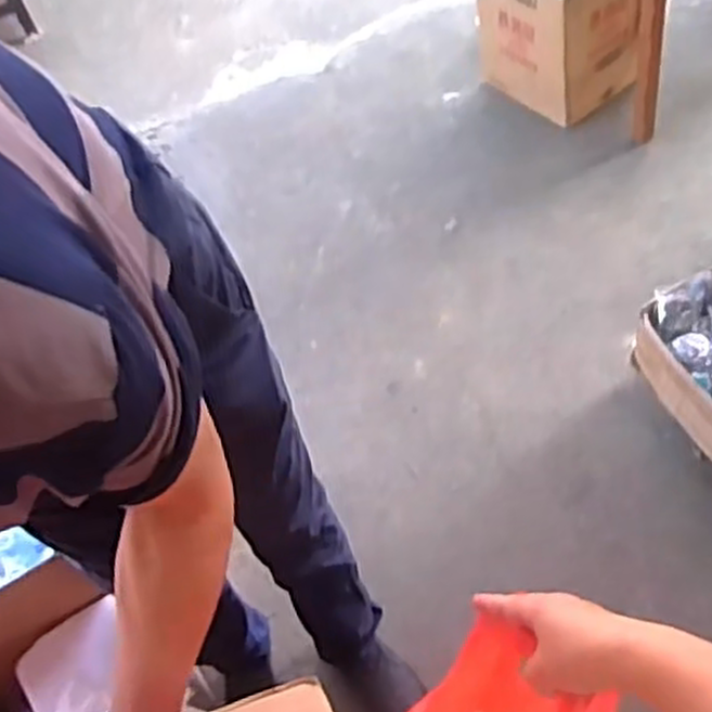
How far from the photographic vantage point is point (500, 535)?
5.276ft

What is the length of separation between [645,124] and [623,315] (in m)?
0.600

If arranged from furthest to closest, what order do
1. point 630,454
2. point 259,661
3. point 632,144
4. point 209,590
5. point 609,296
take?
point 632,144 → point 609,296 → point 630,454 → point 259,661 → point 209,590

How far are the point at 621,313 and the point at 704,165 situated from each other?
0.525 meters

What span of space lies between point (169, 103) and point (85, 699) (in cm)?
202.3

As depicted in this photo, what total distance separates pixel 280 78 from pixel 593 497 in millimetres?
1612

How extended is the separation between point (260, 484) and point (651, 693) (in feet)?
1.972

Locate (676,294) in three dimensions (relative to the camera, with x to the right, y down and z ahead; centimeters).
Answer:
(60.7, -11.2, 154.1)

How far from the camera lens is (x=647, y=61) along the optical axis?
1970 millimetres

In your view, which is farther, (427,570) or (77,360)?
(427,570)

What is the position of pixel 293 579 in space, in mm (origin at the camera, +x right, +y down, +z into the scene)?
(-90, 349, 1300)

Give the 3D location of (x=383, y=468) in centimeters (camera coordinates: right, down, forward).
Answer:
(6.2, 23.3, 169.4)

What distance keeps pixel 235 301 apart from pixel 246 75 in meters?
1.910

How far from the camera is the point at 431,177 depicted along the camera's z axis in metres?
2.215

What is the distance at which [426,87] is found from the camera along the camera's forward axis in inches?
95.42

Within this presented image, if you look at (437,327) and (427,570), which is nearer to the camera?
(427,570)

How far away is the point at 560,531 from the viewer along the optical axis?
159.3 centimetres

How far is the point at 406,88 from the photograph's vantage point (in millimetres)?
2451

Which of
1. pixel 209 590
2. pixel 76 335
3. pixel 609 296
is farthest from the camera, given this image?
pixel 609 296

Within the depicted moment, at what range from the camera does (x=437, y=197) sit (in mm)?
2164

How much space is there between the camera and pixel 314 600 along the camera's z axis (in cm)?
134.4

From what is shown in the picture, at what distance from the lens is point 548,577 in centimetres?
154.8

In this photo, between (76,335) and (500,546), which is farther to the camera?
(500,546)
